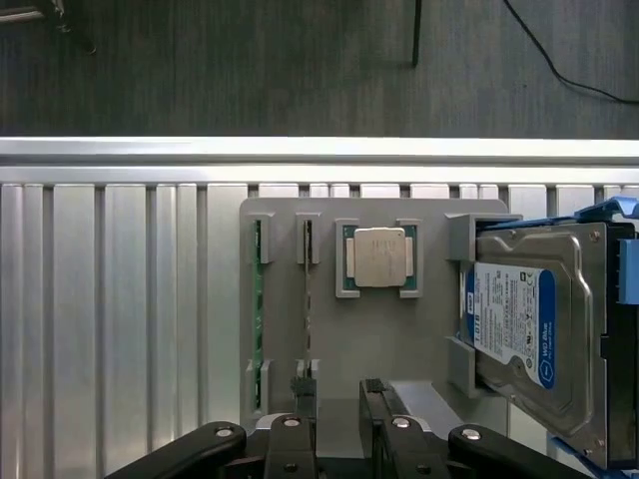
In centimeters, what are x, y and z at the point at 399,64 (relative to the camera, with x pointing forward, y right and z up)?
(116.5, 24.2, 53.6)

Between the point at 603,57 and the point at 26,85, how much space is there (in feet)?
5.650

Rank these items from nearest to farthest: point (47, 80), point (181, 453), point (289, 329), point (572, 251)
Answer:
point (181, 453) → point (572, 251) → point (289, 329) → point (47, 80)

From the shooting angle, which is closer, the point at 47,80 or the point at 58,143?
the point at 58,143

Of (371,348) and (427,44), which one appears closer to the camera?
(371,348)

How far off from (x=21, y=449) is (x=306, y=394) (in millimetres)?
298

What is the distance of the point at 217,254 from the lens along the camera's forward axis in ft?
0.998

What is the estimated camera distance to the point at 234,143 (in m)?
0.308

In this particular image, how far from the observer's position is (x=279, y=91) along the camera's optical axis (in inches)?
44.97

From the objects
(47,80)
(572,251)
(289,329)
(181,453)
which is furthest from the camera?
(47,80)

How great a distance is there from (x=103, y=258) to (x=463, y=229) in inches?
10.71

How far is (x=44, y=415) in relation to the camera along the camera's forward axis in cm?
30.1

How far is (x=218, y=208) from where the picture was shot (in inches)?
12.02

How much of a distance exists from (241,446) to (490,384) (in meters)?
0.204

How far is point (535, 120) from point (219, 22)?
990 millimetres

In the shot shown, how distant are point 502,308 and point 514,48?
4.089 feet

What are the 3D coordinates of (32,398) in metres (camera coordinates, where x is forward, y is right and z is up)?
(0.301, -0.222, -0.120)

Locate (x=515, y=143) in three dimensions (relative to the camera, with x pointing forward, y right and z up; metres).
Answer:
(0.316, 0.159, 0.082)

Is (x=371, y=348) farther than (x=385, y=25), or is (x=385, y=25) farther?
(x=385, y=25)

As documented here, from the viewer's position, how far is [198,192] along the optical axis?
30.9cm

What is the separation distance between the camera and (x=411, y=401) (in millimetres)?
268

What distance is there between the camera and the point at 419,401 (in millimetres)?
268

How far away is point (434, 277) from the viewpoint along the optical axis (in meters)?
0.303
